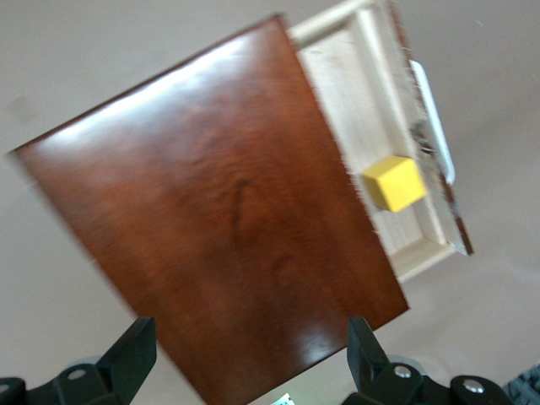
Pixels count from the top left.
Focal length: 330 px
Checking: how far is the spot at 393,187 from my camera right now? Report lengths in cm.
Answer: That's 38.9 cm.
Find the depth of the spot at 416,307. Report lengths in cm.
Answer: 63.8 cm from the camera.
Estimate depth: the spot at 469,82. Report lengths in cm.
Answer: It's about 54.9 cm away.
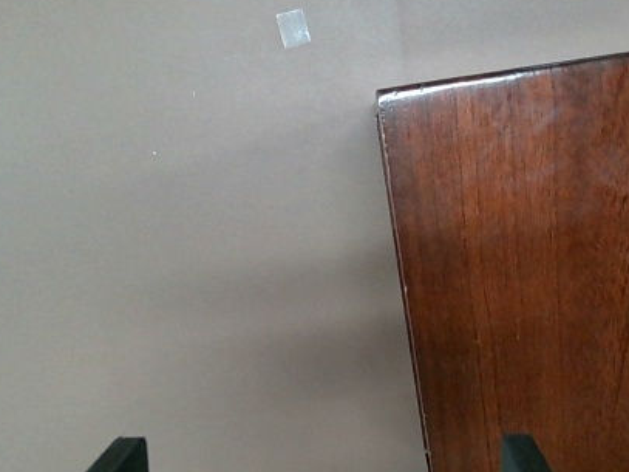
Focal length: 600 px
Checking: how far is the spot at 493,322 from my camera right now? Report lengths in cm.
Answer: That's 34.1 cm.
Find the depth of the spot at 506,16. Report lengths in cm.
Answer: 50.9 cm from the camera.
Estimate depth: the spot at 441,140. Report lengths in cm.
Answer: It's about 32.7 cm away.
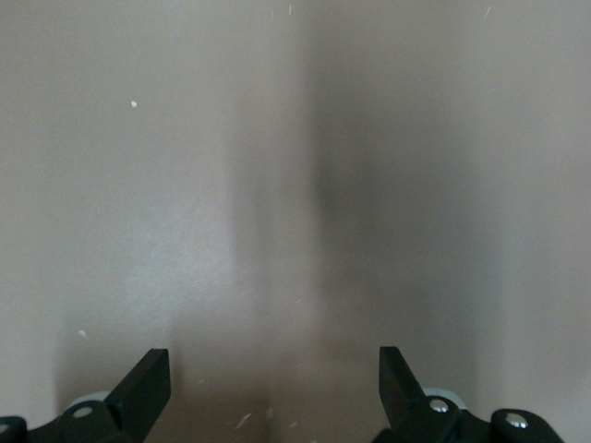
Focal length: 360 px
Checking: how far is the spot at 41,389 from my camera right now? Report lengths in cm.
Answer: That's 28.9 cm.
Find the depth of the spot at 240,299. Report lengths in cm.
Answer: 30.3 cm from the camera.
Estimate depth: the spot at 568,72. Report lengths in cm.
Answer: It's about 32.2 cm away.
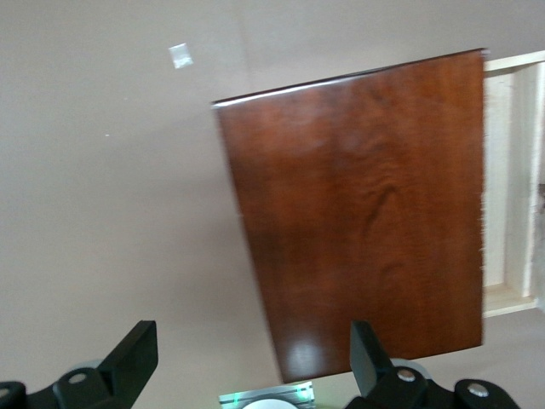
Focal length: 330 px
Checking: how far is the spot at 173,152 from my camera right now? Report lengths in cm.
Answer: That's 52.3 cm.
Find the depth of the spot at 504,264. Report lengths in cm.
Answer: 47.4 cm from the camera.
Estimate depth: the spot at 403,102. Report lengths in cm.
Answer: It's about 31.0 cm away.
